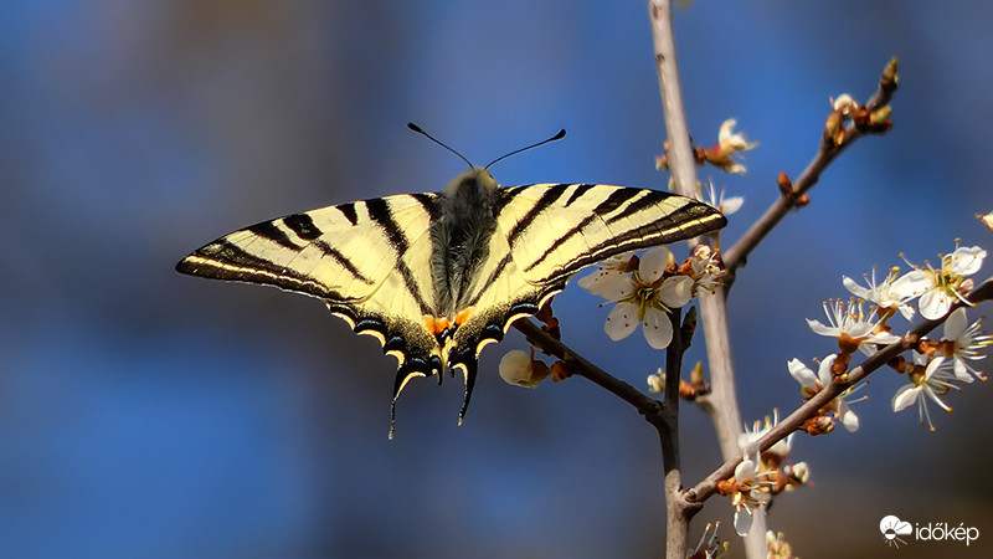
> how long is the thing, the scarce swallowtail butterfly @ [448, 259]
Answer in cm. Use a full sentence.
The actual length of the scarce swallowtail butterfly @ [448, 259] is close to 7 centimeters.
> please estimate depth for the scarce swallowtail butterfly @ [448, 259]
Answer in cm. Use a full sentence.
The scarce swallowtail butterfly @ [448, 259] is at a depth of 16 centimeters.
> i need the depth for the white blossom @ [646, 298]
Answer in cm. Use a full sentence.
From the lens, the white blossom @ [646, 298] is about 15 centimeters away.
